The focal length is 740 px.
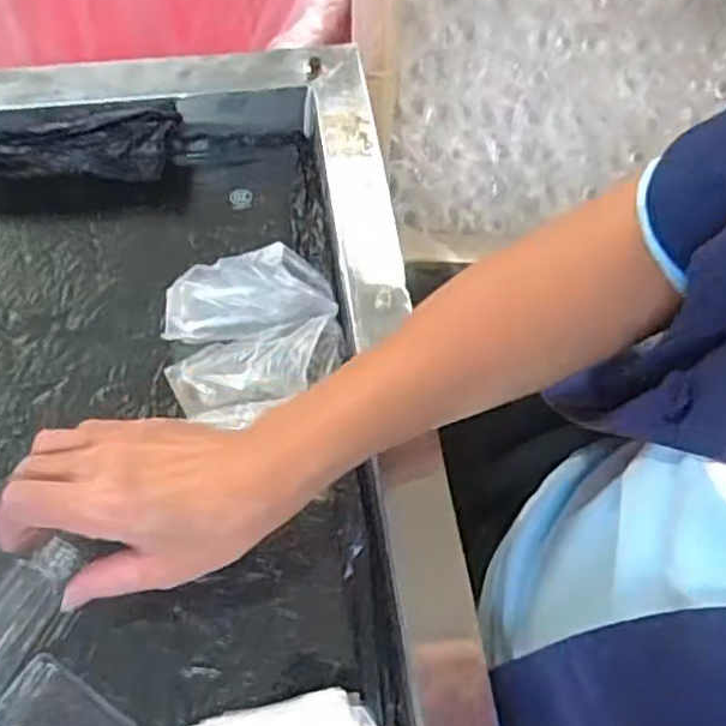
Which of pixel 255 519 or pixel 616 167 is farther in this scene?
pixel 616 167

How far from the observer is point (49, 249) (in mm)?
482

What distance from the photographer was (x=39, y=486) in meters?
0.316

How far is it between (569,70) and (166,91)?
0.425 meters

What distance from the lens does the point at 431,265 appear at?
648 mm

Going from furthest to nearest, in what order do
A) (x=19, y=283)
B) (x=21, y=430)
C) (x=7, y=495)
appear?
(x=19, y=283), (x=21, y=430), (x=7, y=495)

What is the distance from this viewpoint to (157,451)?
32.7cm

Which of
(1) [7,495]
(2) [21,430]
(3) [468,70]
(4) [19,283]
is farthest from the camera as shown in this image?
(3) [468,70]

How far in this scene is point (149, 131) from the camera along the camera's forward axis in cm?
48.0

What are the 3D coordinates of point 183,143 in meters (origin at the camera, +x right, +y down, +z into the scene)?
(-0.124, -0.150, 0.511)

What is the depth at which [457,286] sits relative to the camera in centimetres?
35.3

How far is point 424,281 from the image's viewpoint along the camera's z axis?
2.130 ft

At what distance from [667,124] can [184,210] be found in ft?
1.660

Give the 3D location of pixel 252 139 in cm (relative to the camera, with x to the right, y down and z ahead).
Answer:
(-7.8, -15.6, 52.4)

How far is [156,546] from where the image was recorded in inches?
12.42

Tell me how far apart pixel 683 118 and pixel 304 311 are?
504 millimetres

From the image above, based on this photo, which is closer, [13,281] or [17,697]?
[17,697]

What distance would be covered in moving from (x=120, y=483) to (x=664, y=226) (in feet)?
0.827

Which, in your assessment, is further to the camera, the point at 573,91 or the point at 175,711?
the point at 573,91

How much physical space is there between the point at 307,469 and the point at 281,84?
293 millimetres

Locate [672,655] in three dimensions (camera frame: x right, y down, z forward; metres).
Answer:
(0.100, 0.095, 0.243)

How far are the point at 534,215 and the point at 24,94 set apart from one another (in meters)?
0.504

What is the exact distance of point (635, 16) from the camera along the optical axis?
742 mm
